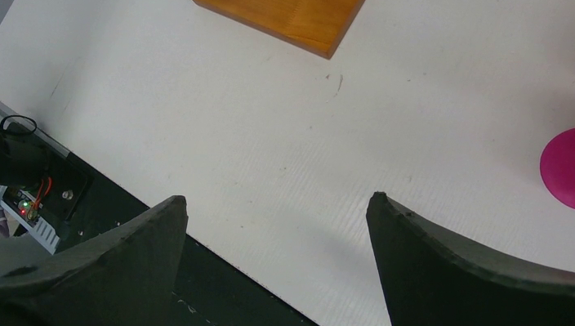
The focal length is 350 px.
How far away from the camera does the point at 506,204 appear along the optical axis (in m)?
0.317

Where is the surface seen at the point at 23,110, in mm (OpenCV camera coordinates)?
(-418, -83, 542)

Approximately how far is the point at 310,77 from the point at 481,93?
174mm

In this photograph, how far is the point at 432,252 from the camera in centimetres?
8.8

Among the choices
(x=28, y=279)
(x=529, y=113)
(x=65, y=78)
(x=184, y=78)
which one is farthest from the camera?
(x=65, y=78)

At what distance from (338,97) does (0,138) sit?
16.25 inches

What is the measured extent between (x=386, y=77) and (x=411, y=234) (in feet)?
0.991

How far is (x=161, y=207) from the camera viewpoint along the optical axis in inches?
4.90

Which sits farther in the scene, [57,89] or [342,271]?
[57,89]

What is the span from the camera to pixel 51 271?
70 mm

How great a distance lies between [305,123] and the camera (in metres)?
0.391

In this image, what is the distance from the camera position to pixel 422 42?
1.208 ft

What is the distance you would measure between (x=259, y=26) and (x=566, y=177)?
34.2 cm

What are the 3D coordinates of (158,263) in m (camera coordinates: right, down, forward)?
(-0.042, 0.032, 0.113)

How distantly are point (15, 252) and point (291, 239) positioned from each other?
0.412m

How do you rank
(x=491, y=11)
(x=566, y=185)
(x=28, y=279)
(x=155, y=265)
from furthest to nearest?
1. (x=491, y=11)
2. (x=566, y=185)
3. (x=155, y=265)
4. (x=28, y=279)

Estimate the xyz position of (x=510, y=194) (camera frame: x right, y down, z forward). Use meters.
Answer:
(0.199, 0.028, 0.318)

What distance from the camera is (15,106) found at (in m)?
0.550

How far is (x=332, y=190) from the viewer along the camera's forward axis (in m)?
0.368

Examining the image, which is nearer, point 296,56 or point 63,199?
point 296,56

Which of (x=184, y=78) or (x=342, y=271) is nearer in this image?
(x=342, y=271)

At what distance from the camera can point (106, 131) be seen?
0.479 meters

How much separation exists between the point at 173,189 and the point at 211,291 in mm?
129
